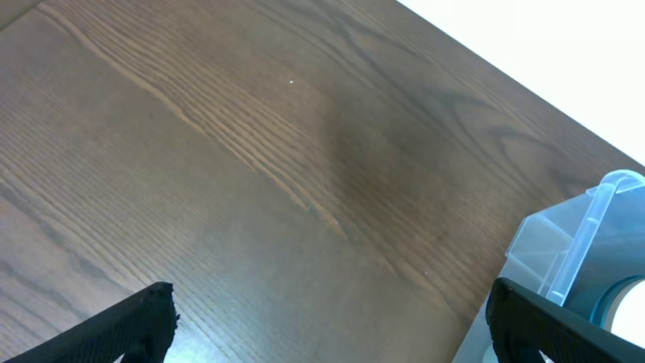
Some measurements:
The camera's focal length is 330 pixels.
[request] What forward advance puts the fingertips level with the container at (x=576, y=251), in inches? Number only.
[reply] 6.4
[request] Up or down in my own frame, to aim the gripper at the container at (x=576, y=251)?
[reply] down
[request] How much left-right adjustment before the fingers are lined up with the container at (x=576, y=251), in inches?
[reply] right 8.9
